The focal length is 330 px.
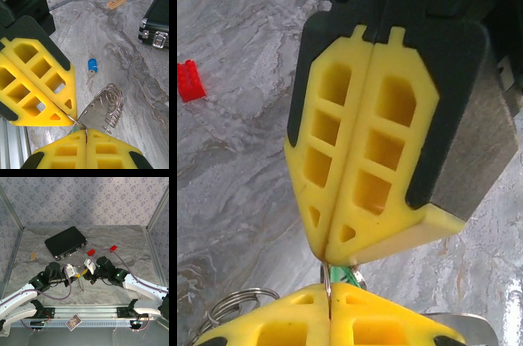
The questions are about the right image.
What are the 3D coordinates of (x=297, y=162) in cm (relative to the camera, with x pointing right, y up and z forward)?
(-1.6, 0.3, 9.9)

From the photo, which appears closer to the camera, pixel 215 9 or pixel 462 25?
pixel 462 25

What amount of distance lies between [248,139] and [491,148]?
1.120 feet

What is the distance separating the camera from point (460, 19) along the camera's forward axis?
0.220 feet

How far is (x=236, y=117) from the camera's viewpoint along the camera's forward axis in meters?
0.412

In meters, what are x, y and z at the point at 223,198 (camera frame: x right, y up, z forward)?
(-0.132, -0.027, 0.337)

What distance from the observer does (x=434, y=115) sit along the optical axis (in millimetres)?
71

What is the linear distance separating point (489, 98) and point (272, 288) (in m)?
0.255

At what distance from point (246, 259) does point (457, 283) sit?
18.6cm

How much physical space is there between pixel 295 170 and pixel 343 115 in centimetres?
2.5

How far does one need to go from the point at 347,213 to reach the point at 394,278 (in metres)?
0.214

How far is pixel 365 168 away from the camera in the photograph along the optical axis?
8.3 centimetres

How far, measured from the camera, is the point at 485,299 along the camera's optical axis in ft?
0.894

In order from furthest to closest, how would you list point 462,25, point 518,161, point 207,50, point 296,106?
point 207,50 > point 518,161 > point 296,106 > point 462,25

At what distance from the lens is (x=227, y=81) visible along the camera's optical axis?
459 millimetres

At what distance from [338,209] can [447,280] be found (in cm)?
22.4

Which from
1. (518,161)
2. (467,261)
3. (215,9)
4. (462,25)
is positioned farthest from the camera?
(215,9)

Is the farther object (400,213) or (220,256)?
(220,256)

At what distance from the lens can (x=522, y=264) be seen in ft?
0.951

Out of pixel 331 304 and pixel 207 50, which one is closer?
pixel 331 304

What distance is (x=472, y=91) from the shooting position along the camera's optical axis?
0.217ft

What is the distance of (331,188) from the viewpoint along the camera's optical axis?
9.1 centimetres

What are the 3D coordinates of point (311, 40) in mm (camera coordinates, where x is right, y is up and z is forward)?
(-11, 37, 91)
